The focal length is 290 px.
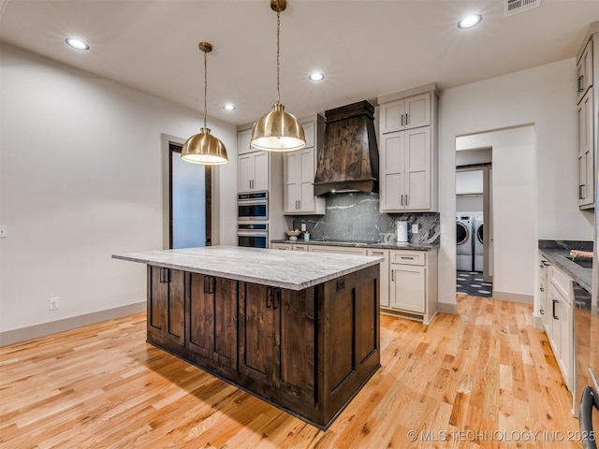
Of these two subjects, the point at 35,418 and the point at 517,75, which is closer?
the point at 35,418

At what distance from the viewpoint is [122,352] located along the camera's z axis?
2.71 m

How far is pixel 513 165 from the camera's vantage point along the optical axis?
4.43 metres

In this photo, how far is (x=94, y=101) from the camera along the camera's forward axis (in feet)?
11.4

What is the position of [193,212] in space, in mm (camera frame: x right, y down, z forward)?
(-1671, -184, 4605)

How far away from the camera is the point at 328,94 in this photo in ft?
12.9

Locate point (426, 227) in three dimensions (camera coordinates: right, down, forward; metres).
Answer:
(1.72, 0.04, 3.97)

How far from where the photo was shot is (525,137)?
4344 mm

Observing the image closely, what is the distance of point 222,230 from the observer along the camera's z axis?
4.98 m

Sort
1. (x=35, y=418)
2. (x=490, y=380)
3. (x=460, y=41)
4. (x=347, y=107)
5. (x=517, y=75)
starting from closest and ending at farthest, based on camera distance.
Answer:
(x=35, y=418), (x=490, y=380), (x=460, y=41), (x=517, y=75), (x=347, y=107)

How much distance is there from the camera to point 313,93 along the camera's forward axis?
392 cm

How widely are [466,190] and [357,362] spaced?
6.19 metres

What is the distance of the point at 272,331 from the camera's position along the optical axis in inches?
74.7

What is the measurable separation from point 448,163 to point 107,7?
3.86 metres

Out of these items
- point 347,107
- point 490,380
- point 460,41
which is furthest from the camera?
point 347,107

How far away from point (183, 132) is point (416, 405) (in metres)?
4.36

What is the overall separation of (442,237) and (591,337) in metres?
3.01

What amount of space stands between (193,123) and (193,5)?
91.8 inches

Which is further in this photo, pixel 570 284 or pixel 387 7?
pixel 387 7

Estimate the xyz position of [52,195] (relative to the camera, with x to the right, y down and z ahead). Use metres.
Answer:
(-2.64, -0.31, 3.13)

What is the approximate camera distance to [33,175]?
2998 millimetres

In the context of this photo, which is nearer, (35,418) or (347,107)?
(35,418)

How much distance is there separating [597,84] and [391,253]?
233 cm
